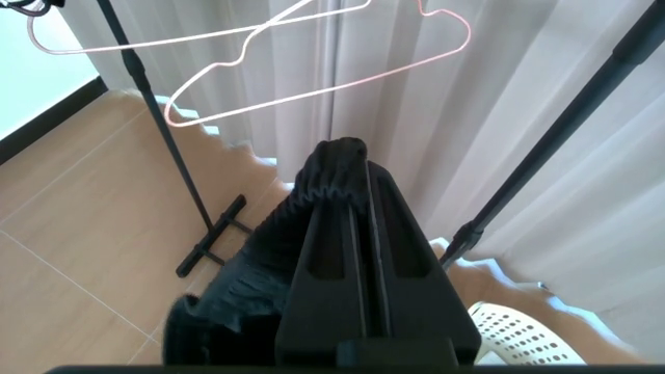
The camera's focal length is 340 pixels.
Looking at this photo, would you say the spot at (167,244) is nearer to the camera than the spot at (417,27)? Answer yes or no.
No
Depth check: which is nearer the camera, the spot at (462,17) or the spot at (38,157)?
The spot at (462,17)
Let me check the distance from the spot at (38,157) to the spot at (76,20). Answer in metres.
0.64m
Work out whether the spot at (511,326) or the spot at (76,20) is the more distant one.
The spot at (76,20)
Where along the depth axis is the spot at (622,327), counting from the camera (metres)?
1.21m
How far are the spot at (167,244) and the spot at (417,27) from each other (metres)?
1.20m
Taking depth into account, what's the distance between the spot at (622,327) and the spot at (511,326) (metres)?
0.54m
